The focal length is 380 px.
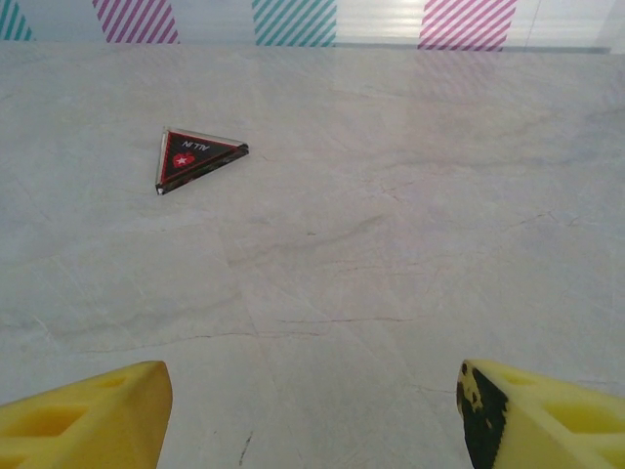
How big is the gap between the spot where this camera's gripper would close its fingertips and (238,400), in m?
0.083

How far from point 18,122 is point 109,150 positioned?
10.1 centimetres

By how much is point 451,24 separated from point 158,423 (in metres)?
0.434

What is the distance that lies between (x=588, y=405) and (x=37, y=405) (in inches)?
3.99

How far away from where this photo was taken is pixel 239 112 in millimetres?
314

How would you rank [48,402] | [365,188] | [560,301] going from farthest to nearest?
[365,188] → [560,301] → [48,402]

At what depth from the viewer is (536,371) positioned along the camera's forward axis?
167 millimetres

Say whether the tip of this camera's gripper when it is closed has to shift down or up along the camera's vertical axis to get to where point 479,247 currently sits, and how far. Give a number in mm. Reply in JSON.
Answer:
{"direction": "up", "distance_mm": 28}

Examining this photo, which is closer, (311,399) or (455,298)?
(311,399)

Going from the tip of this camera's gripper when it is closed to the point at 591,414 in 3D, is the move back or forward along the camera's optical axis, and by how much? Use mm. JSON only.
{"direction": "back", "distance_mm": 24}

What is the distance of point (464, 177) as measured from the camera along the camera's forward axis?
0.836 feet

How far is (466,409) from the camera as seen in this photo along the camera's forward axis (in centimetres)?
8.9

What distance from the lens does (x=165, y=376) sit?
91mm

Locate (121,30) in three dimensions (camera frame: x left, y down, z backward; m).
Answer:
(0.208, -0.229, -0.424)

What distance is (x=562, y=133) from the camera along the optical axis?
286 mm

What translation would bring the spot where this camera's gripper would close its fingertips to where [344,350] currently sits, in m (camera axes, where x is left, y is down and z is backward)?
(-0.015, 0.017, -0.083)

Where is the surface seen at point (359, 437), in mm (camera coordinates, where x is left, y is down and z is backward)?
(-21, 80, -151)

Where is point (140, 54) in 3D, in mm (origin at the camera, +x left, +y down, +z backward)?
(174, -188, -395)

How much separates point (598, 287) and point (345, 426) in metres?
0.149

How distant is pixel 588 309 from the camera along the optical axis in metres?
0.187

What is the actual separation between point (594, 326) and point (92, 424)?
0.208 metres

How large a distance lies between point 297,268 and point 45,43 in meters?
0.419

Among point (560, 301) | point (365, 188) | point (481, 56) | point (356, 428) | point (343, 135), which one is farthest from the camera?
point (481, 56)

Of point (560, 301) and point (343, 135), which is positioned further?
point (343, 135)

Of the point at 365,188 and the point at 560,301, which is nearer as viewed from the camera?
the point at 560,301

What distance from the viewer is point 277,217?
23.4cm

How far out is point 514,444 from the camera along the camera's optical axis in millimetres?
69
